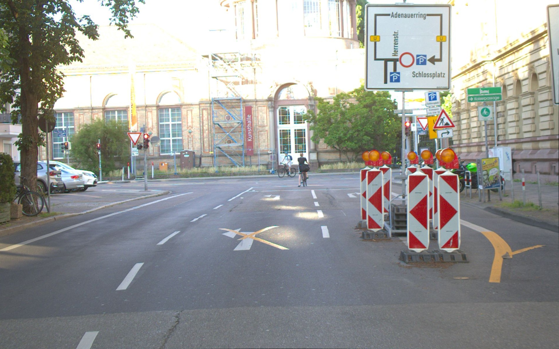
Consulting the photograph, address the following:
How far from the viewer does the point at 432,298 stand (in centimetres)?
1039

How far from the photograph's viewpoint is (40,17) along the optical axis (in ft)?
85.9

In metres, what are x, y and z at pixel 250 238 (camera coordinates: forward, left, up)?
(18.16, 0.49, -1.21)

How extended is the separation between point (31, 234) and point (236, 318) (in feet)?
47.6

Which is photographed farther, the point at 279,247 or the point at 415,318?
the point at 279,247

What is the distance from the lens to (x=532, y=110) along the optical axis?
4120 centimetres

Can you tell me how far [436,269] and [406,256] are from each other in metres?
1.45

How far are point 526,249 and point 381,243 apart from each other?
2687 mm

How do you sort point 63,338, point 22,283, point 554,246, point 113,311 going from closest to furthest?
point 63,338, point 113,311, point 22,283, point 554,246

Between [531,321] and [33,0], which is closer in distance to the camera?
[531,321]

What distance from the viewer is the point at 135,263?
47.8ft

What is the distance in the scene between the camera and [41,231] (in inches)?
940

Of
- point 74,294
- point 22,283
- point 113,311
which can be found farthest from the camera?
point 22,283

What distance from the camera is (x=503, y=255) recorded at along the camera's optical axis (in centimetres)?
1452

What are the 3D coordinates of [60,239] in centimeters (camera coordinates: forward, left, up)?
(2055, 447, -139)

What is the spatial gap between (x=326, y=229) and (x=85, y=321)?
34.7 ft

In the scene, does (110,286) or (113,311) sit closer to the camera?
(113,311)

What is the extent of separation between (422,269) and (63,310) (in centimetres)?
504

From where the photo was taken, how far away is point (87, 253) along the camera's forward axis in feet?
54.4

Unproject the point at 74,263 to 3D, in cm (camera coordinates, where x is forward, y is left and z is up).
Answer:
(1504, 306, -139)

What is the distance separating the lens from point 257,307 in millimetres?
9861

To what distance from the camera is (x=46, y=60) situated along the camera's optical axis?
94.2 feet

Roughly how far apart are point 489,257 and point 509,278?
203cm
